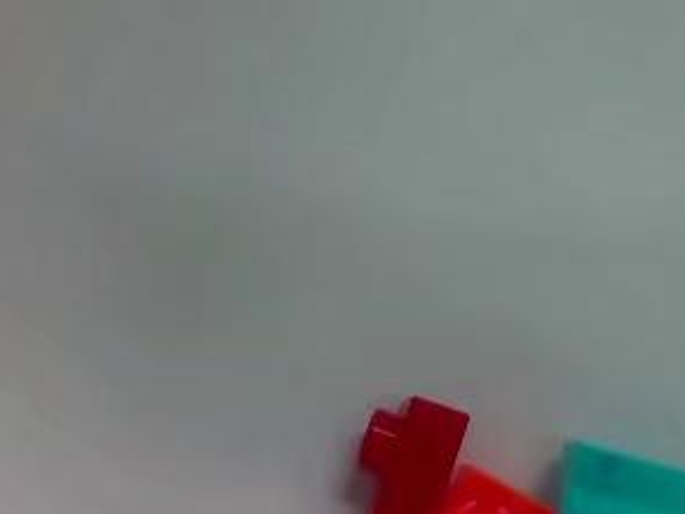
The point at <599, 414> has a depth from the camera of 9 inches.
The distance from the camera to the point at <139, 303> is 9 inches.
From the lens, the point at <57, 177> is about 9 inches away.
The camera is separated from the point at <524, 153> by 9 inches.
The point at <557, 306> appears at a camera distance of 9 inches.
